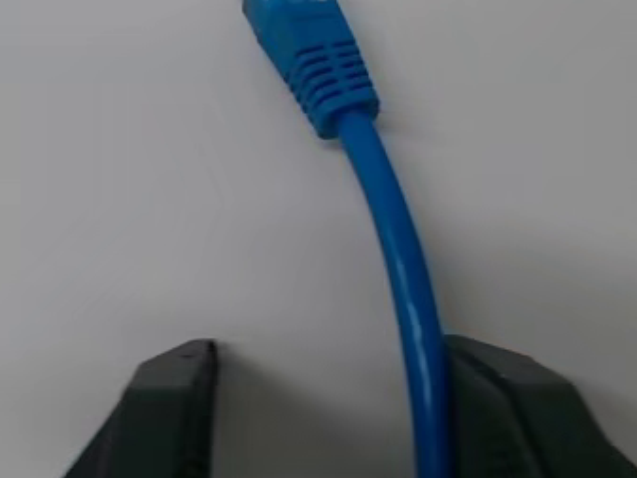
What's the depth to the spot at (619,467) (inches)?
About 2.7 inches from the camera.
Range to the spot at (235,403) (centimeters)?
Somewhere near 9.8 centimeters.
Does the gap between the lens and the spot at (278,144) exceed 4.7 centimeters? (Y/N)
Y.
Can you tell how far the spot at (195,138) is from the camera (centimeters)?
The depth is 11.4 centimeters.
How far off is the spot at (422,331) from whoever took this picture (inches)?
3.6 inches from the camera.
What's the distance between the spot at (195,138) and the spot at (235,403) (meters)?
The distance is about 0.041 meters.
